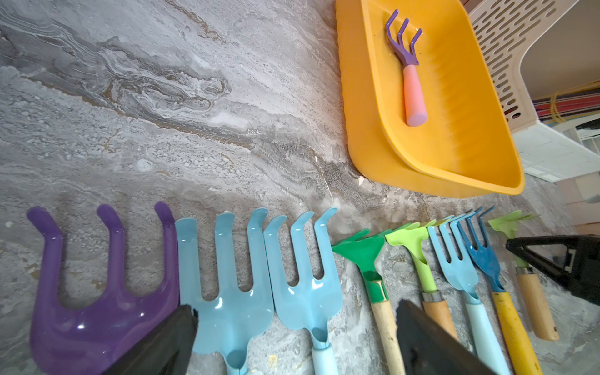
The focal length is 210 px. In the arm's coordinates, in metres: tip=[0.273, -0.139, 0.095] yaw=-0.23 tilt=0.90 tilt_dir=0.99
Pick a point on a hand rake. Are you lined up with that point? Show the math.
Hand rake: pixel (410, 84)
Where the gripper would land if lowered straight down: (255, 297)
Error right in the image ≈ 0.209 m
Error up in the image ≈ 0.258 m
Image right, in the arm's axes = (cos(yaw), sin(yaw)) = (cos(-0.23), sin(-0.23)) = (0.974, -0.228)
Image up, in the arm's axes = (-sin(yaw), cos(yaw)) = (0.228, 0.974)
Move = error right × image right + error up × image up = 0.209 × (0.974, -0.228) + 0.258 × (0.228, 0.974) = (0.262, 0.204) m
New position = tip + move = (0.273, -0.139) + (0.262, 0.204) = (0.535, 0.065) m
Length of the move = √(0.262² + 0.204²) = 0.332 m
Lined up (within 0.02 m)? 0.332 ≥ 0.02, so no
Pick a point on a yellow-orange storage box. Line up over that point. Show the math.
Yellow-orange storage box: pixel (454, 181)
Where the gripper would land if lowered straight down: (255, 297)
Error right in the image ≈ 0.180 m
Error up in the image ≈ 0.095 m
Image right, in the arm's axes = (cos(yaw), sin(yaw)) = (cos(-0.23), sin(-0.23)) = (0.974, -0.228)
Image up, in the arm's axes = (-sin(yaw), cos(yaw)) = (0.228, 0.974)
Move = error right × image right + error up × image up = 0.180 × (0.974, -0.228) + 0.095 × (0.228, 0.974) = (0.197, 0.051) m
New position = tip + move = (0.273, -0.139) + (0.197, 0.051) = (0.470, -0.088) m
Length of the move = √(0.197² + 0.051²) = 0.203 m
Already lined up (within 0.02 m)? 0.203 ≥ 0.02, so no
